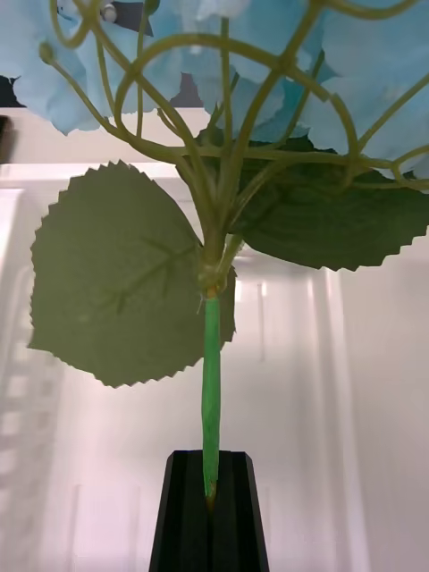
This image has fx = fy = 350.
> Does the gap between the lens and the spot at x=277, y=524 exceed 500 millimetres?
No
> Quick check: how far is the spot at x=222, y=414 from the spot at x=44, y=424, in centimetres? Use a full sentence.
In the real scene, the spot at x=222, y=414 and the spot at x=44, y=424 are separated by 15 centimetres, point to point.
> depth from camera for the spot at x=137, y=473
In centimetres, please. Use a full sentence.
The camera sees the spot at x=137, y=473 at a depth of 30 centimetres.
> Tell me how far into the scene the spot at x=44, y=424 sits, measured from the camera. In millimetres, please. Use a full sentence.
From the lens, the spot at x=44, y=424 is about 293 millimetres away.
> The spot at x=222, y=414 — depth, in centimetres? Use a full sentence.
The spot at x=222, y=414 has a depth from the camera of 31 centimetres.
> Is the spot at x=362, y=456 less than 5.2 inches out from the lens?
No
